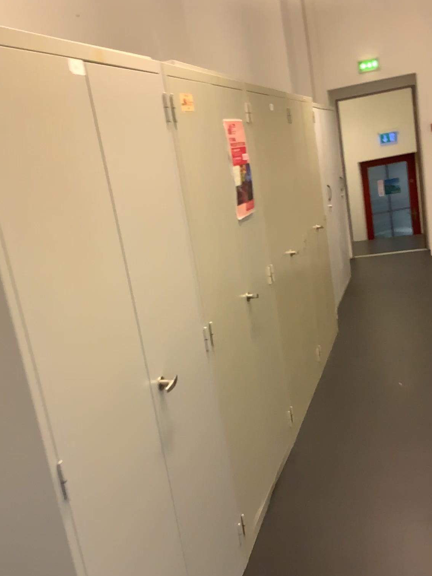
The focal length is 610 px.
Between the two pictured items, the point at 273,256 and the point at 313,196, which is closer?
the point at 273,256

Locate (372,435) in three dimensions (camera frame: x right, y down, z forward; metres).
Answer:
(0.83, 0.78, 3.22)

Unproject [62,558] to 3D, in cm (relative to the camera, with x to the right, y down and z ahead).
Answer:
(-33, 59, 131)

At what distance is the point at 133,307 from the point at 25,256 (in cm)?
48

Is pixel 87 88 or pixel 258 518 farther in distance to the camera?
pixel 258 518

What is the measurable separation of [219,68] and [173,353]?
3.15 metres

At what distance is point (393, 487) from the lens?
2.72m

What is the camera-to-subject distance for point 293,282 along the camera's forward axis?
3.71m

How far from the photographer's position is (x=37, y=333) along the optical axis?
1288 mm

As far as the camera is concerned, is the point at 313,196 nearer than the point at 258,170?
No

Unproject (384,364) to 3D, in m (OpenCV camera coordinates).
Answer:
(1.16, 0.53, 4.18)

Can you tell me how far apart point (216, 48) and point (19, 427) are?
3793mm

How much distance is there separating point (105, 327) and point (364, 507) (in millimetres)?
1647

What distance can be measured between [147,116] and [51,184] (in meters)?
0.64

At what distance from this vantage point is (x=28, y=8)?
9.13ft

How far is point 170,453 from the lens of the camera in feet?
6.10

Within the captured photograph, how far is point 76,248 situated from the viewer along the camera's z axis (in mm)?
1456

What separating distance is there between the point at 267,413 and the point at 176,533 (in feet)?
3.86

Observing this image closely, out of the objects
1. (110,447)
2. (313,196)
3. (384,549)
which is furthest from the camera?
(313,196)

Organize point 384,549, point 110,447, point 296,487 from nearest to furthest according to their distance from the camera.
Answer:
1. point 110,447
2. point 384,549
3. point 296,487

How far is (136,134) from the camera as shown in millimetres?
1834

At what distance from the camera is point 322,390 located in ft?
13.0

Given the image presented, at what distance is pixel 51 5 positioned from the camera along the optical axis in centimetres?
295
